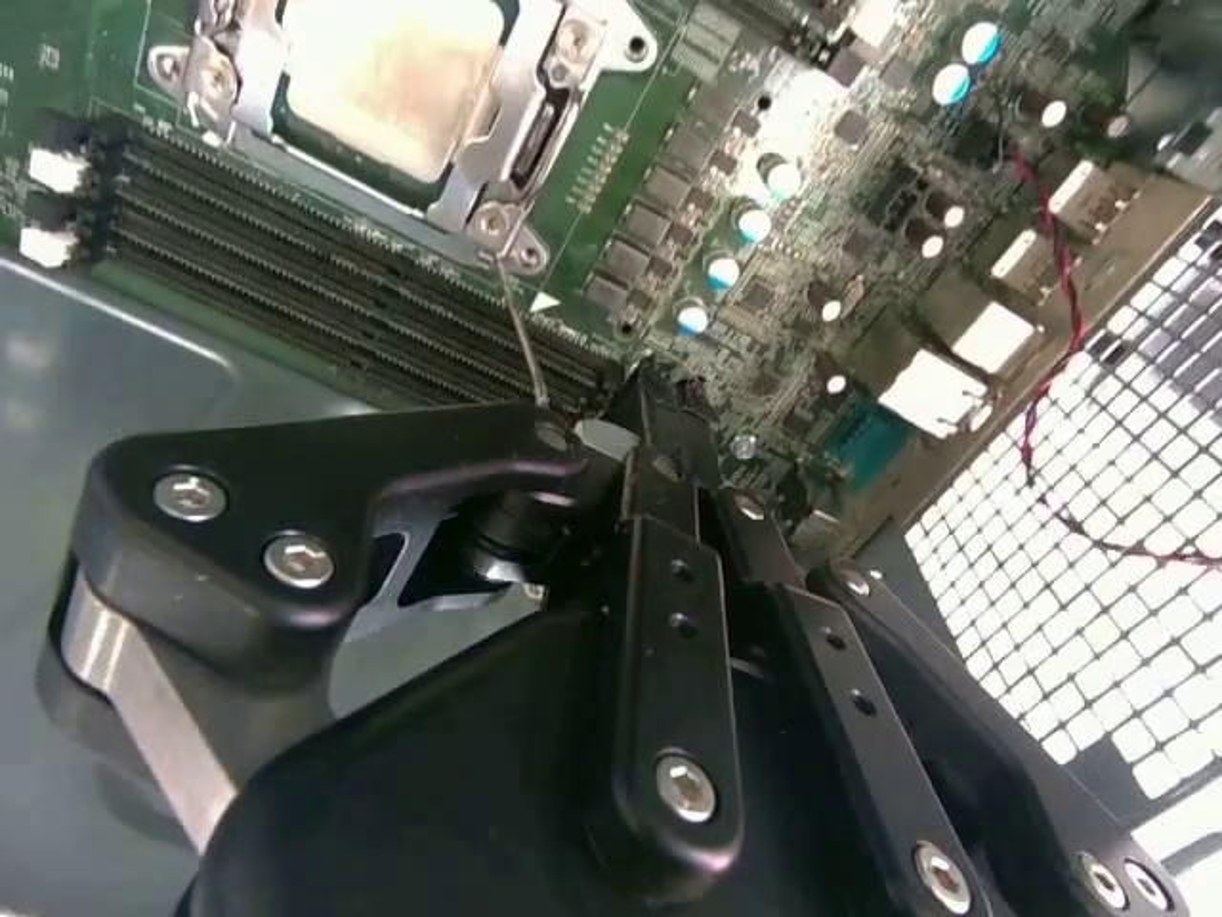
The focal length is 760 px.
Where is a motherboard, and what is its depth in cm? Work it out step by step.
Pixel: (766, 199)
Edge pixels: (41, 265), (1056, 265)
Apparent size = 1056 − 41 = 1015 px
True size ≈ 24.7 cm
Depth = focal length × true size / apparent size = 760 × 24.7 / 1015 = 18.5 cm
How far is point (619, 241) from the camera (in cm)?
19.0
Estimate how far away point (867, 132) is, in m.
0.180
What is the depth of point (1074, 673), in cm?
13.9
